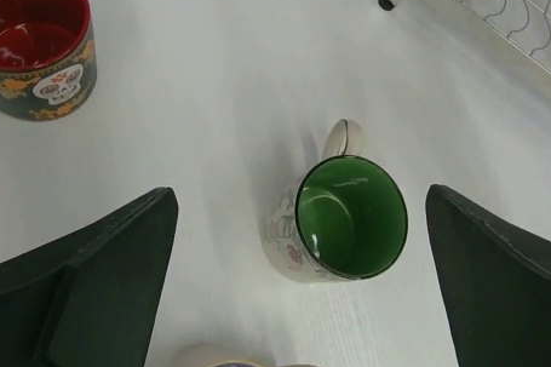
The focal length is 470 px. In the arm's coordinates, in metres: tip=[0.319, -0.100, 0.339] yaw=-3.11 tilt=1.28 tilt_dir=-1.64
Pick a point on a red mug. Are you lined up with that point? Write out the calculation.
Red mug: pixel (18, 33)
Spot straight below the gripper: (190, 284)
Error right in the picture ≈ -0.181 m
Error up in the picture ≈ 0.217 m
Picture right, in the arm's axes = (cos(yaw), sin(yaw)) = (cos(-3.11), sin(-3.11)) = (-1.000, -0.032)
Picture up, in the arm's axes = (-sin(yaw), cos(yaw)) = (0.032, -1.000)
Move = error right * picture right + error up * picture up = -0.181 * (-1.000, -0.032) + 0.217 * (0.032, -1.000) = (0.188, -0.211) m
New position = tip + move = (0.319, -0.100) + (0.188, -0.211) = (0.507, -0.311) m
Distance to move = sqrt(0.188^2 + (-0.211)^2) = 0.283 m
Lined up (within 0.02 m)? 0.283 >= 0.02, so no
